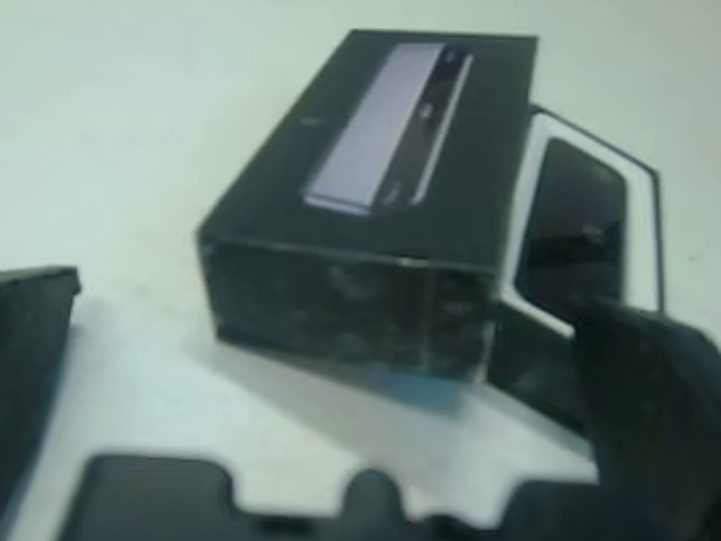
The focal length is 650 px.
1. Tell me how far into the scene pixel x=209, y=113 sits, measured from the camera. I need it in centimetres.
I'd estimate 18.7 centimetres.
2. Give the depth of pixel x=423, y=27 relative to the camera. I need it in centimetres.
Roughly 29.2 centimetres.
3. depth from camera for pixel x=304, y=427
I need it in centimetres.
Its depth is about 12.7 centimetres.
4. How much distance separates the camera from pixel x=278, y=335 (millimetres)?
It's 133 millimetres away.
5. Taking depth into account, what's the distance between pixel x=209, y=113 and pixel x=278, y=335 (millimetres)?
It comes to 83 millimetres.
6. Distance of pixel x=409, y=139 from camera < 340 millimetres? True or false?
True
